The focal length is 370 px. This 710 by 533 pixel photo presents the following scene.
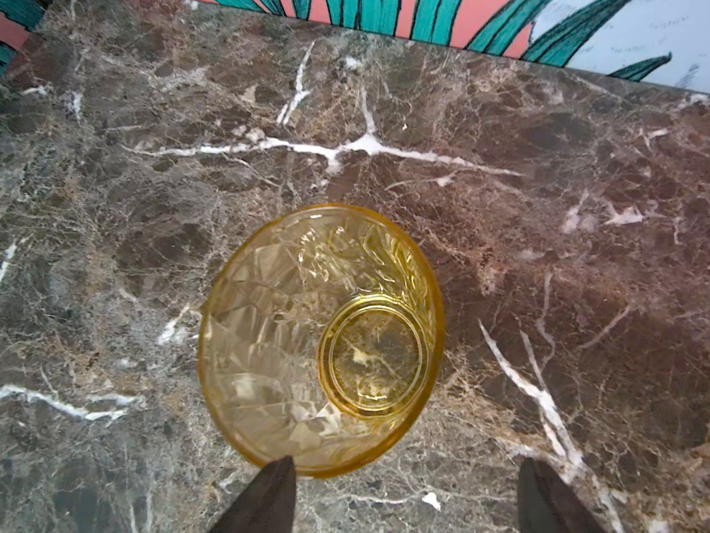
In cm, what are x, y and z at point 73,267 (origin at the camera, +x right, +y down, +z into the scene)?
(-19.1, 0.1, 28.5)

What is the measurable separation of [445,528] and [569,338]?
107mm

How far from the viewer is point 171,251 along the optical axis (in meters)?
0.27

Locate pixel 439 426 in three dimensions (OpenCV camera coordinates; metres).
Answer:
(0.044, 0.077, 0.186)

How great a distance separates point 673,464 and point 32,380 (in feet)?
1.20

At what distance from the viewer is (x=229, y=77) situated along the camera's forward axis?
0.30 m

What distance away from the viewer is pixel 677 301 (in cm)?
17.1

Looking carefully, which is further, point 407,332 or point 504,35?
point 504,35

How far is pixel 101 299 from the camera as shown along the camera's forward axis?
0.27 metres

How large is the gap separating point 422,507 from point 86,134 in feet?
1.15

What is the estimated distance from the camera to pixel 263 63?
0.30 meters

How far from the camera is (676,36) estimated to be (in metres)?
0.19

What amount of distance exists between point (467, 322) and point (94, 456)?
22.7cm

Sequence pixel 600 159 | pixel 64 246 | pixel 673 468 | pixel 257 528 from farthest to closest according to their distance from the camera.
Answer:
pixel 64 246 → pixel 600 159 → pixel 673 468 → pixel 257 528

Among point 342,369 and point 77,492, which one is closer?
point 342,369

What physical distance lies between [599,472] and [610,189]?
14.1cm

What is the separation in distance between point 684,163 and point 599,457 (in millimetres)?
159

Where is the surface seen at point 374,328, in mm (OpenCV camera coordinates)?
(12, 33, 211)

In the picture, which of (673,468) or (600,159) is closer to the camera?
(673,468)

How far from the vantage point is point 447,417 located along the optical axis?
18.6cm

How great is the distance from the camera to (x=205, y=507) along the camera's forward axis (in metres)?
0.21

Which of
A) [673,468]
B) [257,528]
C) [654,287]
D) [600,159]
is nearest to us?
[257,528]

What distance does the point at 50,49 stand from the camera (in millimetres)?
371
